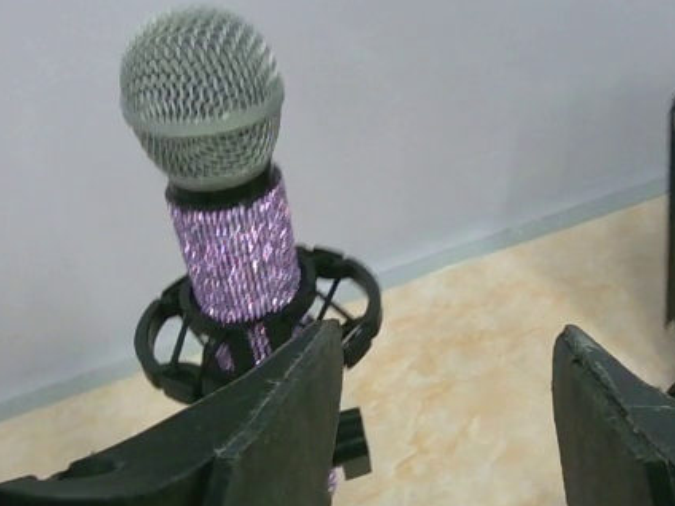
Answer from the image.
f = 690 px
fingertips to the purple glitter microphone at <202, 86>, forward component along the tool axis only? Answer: The purple glitter microphone at <202, 86>: 8.6 cm.
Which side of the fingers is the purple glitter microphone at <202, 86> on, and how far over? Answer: I'd say 7.0 cm left.
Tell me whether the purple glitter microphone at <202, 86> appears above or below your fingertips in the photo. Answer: In the photo, the purple glitter microphone at <202, 86> is above the fingertips.
